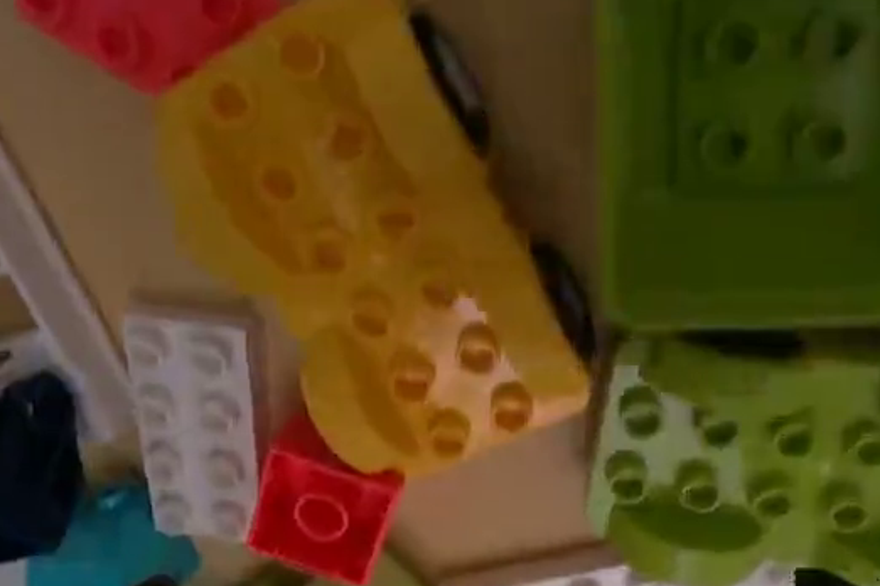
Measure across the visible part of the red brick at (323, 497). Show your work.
Physical size: about 3.2 cm
Edge pixels: (262, 473), (389, 524)
Apparent size = sqrt((389 - 262)^2 + (524 - 473)^2) = 137 px
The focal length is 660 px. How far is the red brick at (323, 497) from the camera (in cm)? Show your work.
Distance = focal length * physical size / apparent size = 660 * 3.2 / 137 = 15.4 cm
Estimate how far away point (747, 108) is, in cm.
11.6
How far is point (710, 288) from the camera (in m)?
0.115
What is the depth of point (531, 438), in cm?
16.8
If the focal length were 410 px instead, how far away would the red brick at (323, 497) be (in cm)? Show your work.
Distance = focal length * physical size / apparent size = 410 * 3.2 / 137 = 9.6 cm
